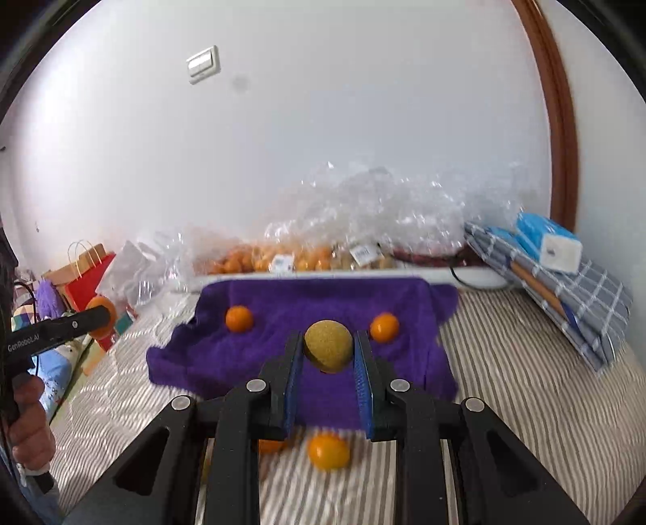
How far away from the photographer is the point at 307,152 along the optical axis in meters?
0.466

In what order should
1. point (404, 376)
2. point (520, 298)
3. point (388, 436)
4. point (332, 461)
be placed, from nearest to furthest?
point (388, 436) < point (332, 461) < point (404, 376) < point (520, 298)

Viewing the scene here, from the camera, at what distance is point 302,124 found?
438 millimetres

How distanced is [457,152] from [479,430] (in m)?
0.512

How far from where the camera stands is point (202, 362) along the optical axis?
285 mm

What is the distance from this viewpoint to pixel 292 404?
0.074 metres

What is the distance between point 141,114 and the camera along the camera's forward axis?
443 millimetres

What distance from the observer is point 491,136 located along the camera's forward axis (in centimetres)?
37.4

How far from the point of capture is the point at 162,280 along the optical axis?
0.396m

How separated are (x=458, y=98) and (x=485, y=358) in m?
0.472

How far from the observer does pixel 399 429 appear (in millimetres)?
61

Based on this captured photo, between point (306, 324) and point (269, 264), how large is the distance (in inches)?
7.53

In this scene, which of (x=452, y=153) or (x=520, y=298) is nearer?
(x=520, y=298)

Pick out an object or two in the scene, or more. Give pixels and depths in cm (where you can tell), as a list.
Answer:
- yellow-green round fruit (328, 345): 11.1 cm
- blue box (553, 246)

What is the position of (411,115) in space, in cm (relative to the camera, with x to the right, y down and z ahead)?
(16.4, -31.2, 39.5)

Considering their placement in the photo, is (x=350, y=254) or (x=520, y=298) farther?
(x=350, y=254)

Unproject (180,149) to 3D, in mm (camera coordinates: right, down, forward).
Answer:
(-371, -316, 489)

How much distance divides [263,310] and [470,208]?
1.323 ft
